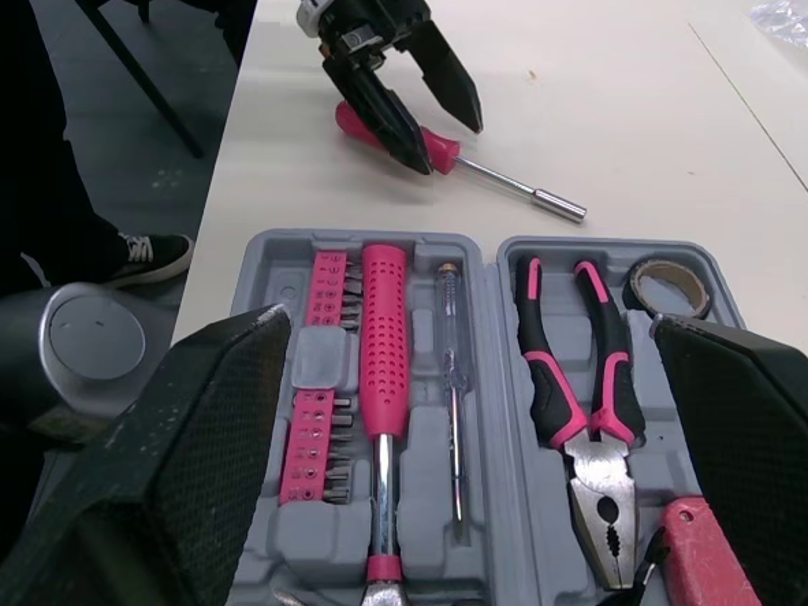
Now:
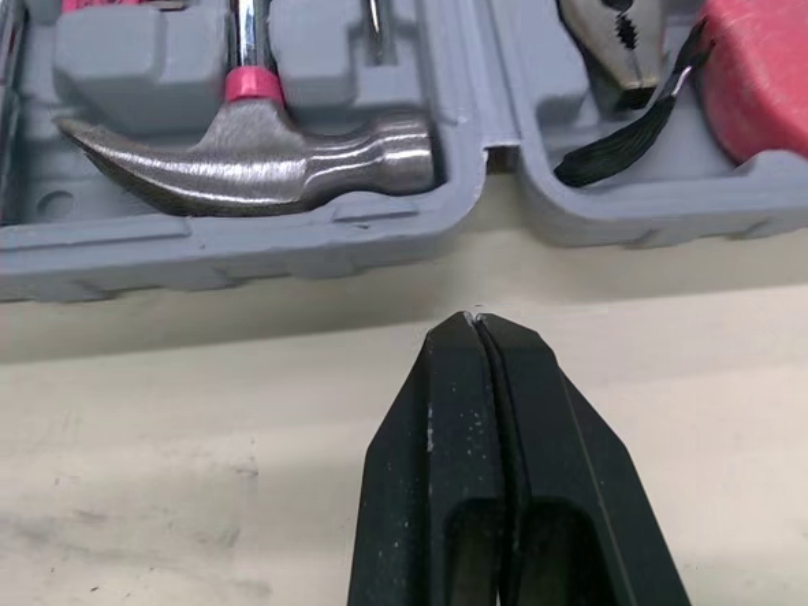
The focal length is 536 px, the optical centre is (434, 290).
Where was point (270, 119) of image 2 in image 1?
[397, 605]
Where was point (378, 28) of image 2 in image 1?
[460, 518]
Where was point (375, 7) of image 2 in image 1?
[459, 502]
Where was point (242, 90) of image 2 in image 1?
[380, 574]
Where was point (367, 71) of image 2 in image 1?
[452, 551]
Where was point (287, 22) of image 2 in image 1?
[408, 519]
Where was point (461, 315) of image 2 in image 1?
out of view
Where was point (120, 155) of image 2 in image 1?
out of view
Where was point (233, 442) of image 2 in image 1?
out of view
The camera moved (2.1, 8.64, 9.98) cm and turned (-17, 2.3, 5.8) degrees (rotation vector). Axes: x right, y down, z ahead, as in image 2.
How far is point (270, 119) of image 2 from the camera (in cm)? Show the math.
Match in image 1: (397, 605)
Lens distortion: small
Without the rotation = (397, 605) rotated by (17, -2.3, -5.8) degrees = (402, 422)
Shift in y = 422 − 119 = 303 px
Pixels from centre = 422 − 290 = 132 px
Depth = (focal length × move down − pixels from centre × move ahead) ÷ shift = (536 × 8.64 − 132 × 9.98) ÷ 303 = (4631.04 − 1317.36) ÷ 303 = 3313.68 ÷ 303 = 10.9 cm
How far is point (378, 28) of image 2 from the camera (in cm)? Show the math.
Match in image 1: (460, 518)
Lens distortion: small
Without the rotation = (460, 518) rotated by (17, -2.3, -5.8) degrees = (451, 344)
Shift in y = 344 − 28 = 316 px
Pixels from centre = 344 − 290 = 54 px
Depth = (focal length × move down − pixels from centre × move ahead) ÷ shift = (536 × 8.64 − 54 × 9.98) ÷ 316 = (4631.04 − 538.92) ÷ 316 = 4092.12 ÷ 316 = 12.9 cm
